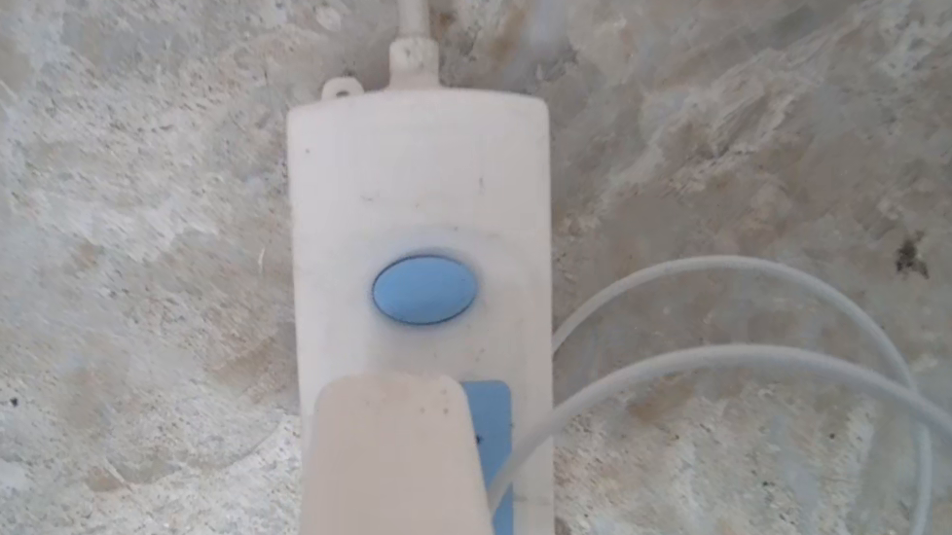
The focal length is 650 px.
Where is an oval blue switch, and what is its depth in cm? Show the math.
Position in the image: (425, 287)
Opposite edges: (372, 289), (477, 289)
Size in the image = 477 - 372 = 105 px
Physical size ~ 2.0 cm
Depth = focal length * physical size / size in the image = 650 * 2.0 / 105 = 12.4 cm
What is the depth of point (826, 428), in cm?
16.2
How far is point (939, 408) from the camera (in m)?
0.163
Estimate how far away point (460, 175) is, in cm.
12.5
